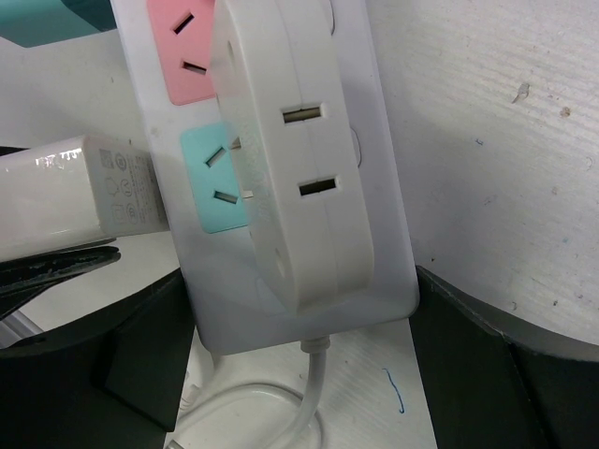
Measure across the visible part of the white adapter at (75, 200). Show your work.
True size ≈ 2.8 cm
Edges: (64, 141), (84, 245)
Size in pixels = √((84 - 64)² + (245 - 141)²) = 106 px
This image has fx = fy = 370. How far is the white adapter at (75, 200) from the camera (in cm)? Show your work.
Distance from the camera = focal length × true size / size in pixels = 370 × 2.8 / 106 = 9.8 cm
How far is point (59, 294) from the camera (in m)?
0.258
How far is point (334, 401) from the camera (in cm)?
18.6
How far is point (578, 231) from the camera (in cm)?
12.7
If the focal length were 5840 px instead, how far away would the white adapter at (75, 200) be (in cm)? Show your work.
Distance from the camera = focal length × true size / size in pixels = 5840 × 2.8 / 106 = 154.3 cm
